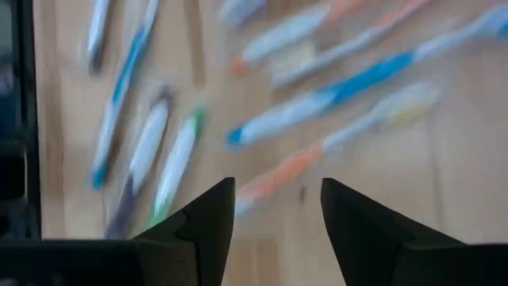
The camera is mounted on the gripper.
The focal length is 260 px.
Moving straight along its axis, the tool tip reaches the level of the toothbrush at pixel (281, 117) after 57 mm.
